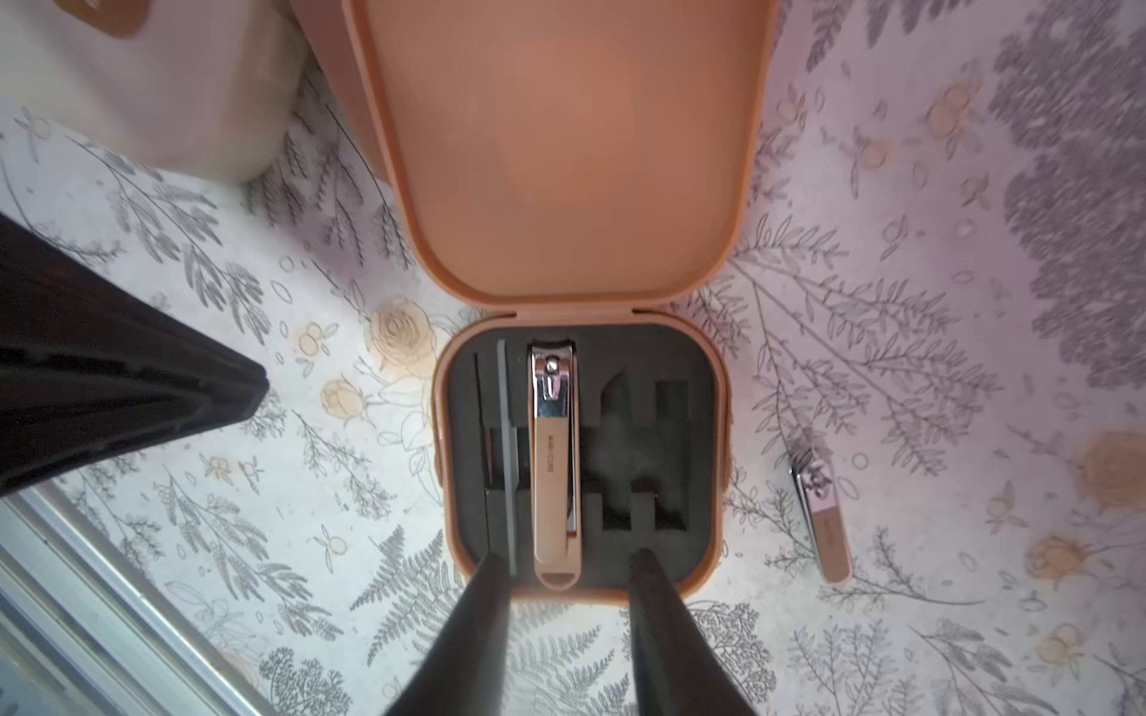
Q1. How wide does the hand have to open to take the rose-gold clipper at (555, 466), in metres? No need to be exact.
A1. Around 0.02 metres across.

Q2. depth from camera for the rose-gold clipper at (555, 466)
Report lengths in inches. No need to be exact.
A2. The camera is 6 inches from the rose-gold clipper at (555, 466).

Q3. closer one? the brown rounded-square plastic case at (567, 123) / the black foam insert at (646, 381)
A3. That would be the brown rounded-square plastic case.

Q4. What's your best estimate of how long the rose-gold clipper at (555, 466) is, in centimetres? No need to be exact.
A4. About 9 centimetres, I think.

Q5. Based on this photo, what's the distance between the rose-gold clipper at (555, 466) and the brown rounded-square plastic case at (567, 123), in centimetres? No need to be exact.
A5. Around 11 centimetres, point to point.

